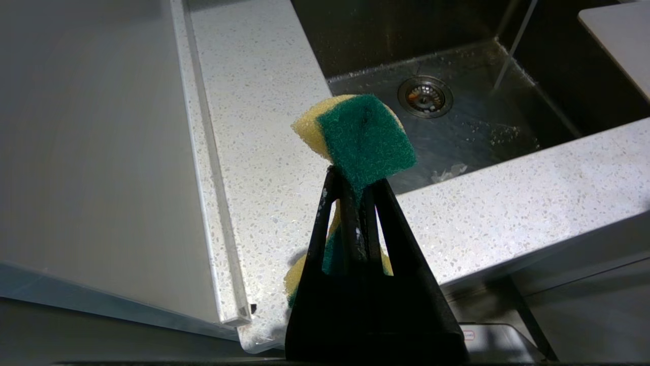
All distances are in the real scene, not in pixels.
The estimated distance from the point at (x=280, y=25) to the point at (x=585, y=324) is 0.93 m.
Between the point at (x=443, y=44) and the point at (x=596, y=310), the distance is 0.69 m.
From the lens, the point at (x=443, y=44) is about 0.72 m away.
